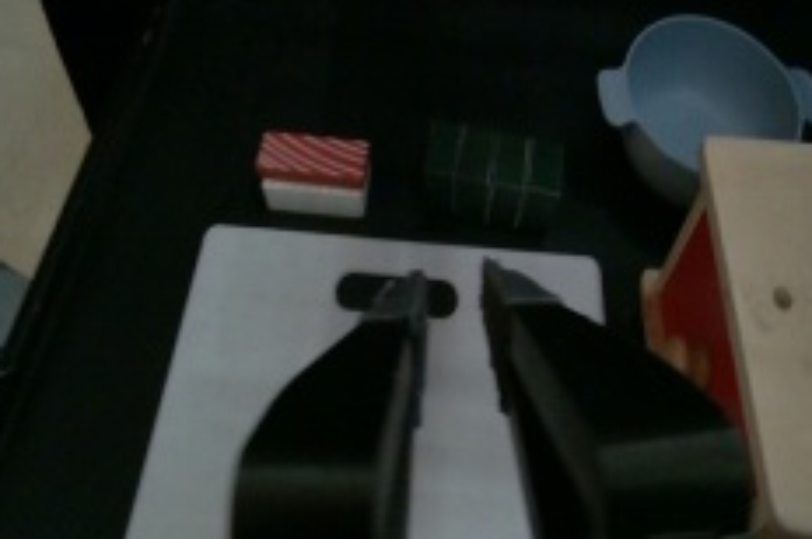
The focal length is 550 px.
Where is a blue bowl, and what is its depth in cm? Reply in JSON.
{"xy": [722, 89], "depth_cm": 40.1}
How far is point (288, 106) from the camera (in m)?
0.437
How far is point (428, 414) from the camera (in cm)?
32.6
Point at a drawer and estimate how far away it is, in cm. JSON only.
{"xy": [803, 306], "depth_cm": 23.7}
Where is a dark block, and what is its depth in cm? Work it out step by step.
Pixel: (505, 159)
Endpoints: (426, 166), (560, 191)
Apparent span = √((560 − 426)² + (191 − 166)²) = 136 px
Real span ≈ 8.8 cm
Distance = focal length × real span / apparent span = 550 × 8.8 / 136 = 35.6 cm
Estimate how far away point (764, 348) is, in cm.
22.9
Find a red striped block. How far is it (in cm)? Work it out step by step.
Pixel: (320, 159)
Endpoints: (258, 168), (370, 180)
Apparent span = √((370 − 258)² + (180 − 168)²) = 113 px
Real span ≈ 7.5 cm
Distance = focal length × real span / apparent span = 550 × 7.5 / 113 = 36.5 cm
